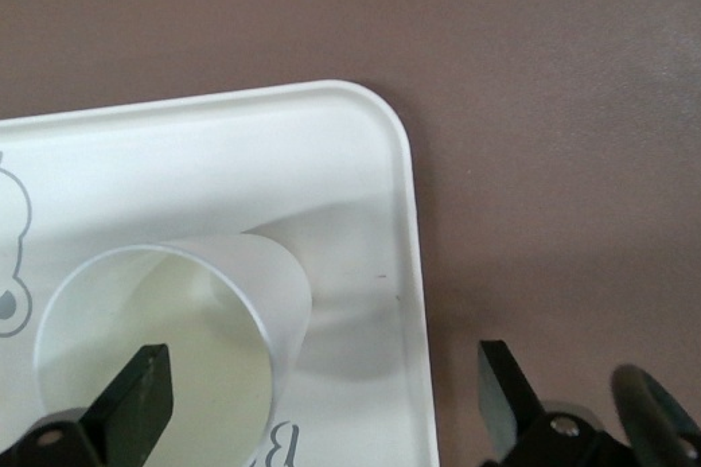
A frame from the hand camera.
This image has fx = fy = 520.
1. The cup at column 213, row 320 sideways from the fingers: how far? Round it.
5 centimetres left
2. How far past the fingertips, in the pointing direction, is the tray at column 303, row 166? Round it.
7 centimetres
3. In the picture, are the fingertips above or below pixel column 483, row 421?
above
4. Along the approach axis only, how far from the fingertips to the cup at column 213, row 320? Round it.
7 centimetres
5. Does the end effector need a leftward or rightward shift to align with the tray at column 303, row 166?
left
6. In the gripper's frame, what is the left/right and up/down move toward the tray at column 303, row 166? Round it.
1 centimetre left / 5 centimetres up
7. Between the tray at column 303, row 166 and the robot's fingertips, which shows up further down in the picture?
the robot's fingertips
